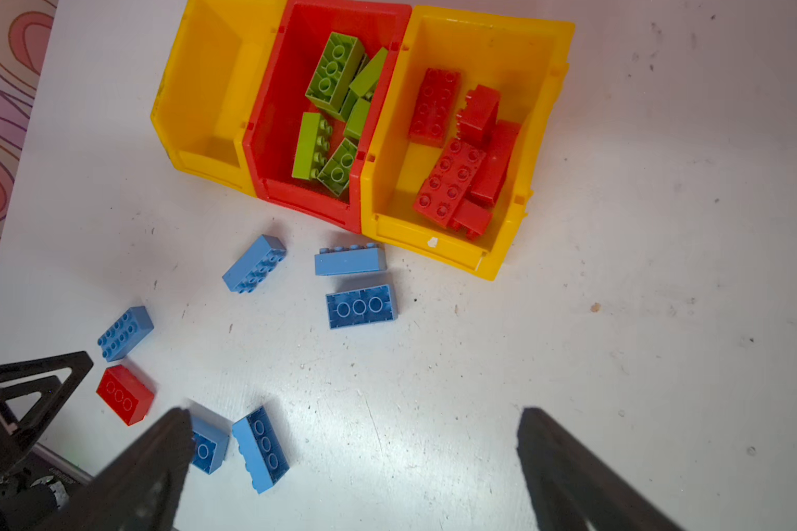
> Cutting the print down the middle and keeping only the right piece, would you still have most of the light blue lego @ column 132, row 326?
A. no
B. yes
A
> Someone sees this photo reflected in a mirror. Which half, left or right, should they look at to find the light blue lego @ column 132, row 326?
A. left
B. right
B
